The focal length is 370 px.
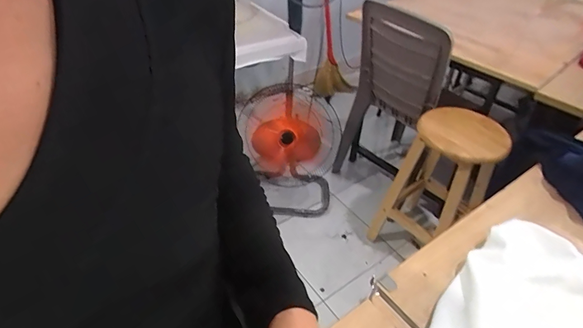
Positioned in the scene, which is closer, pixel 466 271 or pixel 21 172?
pixel 21 172

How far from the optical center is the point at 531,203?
751 mm

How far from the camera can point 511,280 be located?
0.546m

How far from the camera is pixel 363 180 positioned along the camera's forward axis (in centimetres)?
224.8

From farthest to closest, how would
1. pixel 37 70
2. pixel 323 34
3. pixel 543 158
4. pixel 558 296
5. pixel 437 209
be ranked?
pixel 323 34, pixel 437 209, pixel 543 158, pixel 558 296, pixel 37 70

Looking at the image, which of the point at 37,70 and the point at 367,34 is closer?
the point at 37,70

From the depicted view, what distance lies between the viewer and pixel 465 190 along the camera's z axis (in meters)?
1.542

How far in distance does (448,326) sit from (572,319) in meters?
0.163

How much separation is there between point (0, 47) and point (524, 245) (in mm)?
672

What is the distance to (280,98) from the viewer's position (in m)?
2.092

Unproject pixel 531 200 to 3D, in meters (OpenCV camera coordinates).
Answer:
(0.492, 0.075, 0.758)

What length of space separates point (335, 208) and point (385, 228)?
0.864 feet

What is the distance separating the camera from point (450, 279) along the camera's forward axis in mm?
588

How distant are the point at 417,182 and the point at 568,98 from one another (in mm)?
681

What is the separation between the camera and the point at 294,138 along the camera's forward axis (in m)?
1.605

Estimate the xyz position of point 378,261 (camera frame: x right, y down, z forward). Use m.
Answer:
(0.384, 0.427, 1.631)

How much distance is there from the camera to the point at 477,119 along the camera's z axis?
1338mm

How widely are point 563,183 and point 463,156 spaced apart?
1.350 feet

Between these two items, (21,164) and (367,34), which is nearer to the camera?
(21,164)

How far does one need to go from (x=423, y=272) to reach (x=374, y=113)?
2.312 m

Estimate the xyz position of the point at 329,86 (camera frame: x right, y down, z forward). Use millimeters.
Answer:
(299, -610, 2916)

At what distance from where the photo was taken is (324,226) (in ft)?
5.863

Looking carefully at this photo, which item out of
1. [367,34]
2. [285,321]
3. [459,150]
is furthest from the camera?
[367,34]
